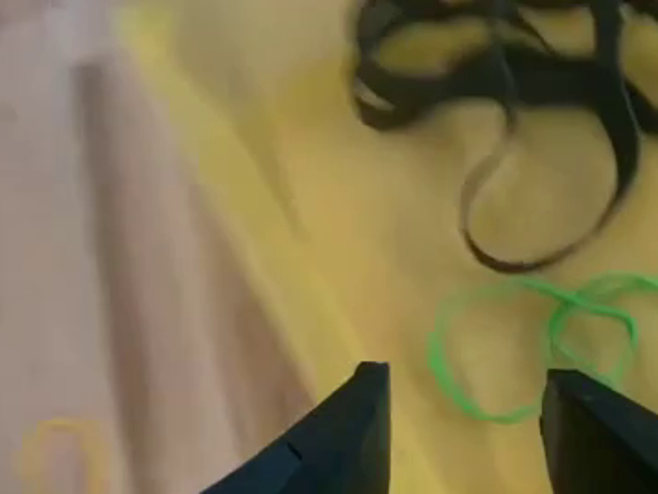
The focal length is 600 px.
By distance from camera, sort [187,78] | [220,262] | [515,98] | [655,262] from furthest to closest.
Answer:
[187,78] → [220,262] → [515,98] → [655,262]

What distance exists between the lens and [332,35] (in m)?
0.265

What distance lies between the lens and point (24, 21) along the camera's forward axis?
325 mm

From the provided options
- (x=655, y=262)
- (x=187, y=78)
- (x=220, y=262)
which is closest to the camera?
(x=655, y=262)

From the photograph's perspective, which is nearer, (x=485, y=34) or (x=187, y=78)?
(x=485, y=34)

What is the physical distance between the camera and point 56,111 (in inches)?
11.74

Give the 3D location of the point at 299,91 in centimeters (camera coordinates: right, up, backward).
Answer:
(-1.1, 6.5, -26.2)

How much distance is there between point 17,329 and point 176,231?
0.076m

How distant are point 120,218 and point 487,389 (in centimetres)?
16.7

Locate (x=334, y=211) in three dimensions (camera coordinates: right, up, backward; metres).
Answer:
(0.003, 0.014, -0.238)

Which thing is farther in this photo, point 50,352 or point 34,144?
point 34,144

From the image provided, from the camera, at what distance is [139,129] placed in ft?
0.920

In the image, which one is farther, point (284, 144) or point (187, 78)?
point (187, 78)

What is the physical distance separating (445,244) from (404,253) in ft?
0.051

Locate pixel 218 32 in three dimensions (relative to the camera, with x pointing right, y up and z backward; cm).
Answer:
(-4.8, 9.7, -28.7)

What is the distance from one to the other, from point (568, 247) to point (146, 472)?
0.173 metres

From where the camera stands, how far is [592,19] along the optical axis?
225mm

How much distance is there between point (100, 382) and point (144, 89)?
0.430ft

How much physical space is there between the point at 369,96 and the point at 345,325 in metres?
0.088

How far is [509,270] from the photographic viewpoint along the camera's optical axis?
0.208 meters

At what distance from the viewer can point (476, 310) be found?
0.681 ft

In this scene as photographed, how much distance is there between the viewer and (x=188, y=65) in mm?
285

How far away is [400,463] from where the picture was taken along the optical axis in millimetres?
198
